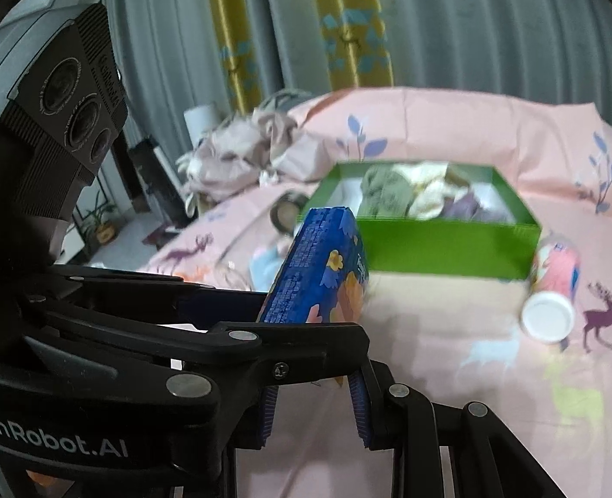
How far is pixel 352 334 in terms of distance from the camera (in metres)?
0.083

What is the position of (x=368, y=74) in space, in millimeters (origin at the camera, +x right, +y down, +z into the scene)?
(225, -652, 819)

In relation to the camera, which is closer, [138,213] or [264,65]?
[264,65]

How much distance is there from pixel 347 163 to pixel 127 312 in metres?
0.405

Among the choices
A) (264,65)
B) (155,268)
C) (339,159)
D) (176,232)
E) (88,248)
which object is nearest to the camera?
(155,268)

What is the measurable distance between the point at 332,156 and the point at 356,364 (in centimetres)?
58.2

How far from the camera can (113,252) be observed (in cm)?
158.2

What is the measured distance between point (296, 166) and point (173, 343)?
54.7cm

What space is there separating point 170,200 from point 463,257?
4.438 feet

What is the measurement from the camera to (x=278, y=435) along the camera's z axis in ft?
0.521

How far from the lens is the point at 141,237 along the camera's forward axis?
5.444 feet

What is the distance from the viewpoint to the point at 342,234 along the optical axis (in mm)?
115

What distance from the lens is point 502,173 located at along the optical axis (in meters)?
0.433

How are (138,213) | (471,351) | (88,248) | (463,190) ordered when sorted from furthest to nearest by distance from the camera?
(138,213)
(88,248)
(463,190)
(471,351)

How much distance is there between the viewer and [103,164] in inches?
70.62

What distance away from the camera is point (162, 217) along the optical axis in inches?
66.97

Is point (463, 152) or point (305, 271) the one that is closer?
point (305, 271)

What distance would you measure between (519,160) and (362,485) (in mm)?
597

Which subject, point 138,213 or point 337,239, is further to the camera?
point 138,213

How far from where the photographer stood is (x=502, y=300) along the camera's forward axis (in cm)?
21.8

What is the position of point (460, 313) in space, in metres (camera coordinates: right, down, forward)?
(0.149, 0.060, 0.221)

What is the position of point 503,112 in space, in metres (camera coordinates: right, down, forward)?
(0.409, -0.300, 0.394)

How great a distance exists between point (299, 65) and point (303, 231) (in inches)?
40.59
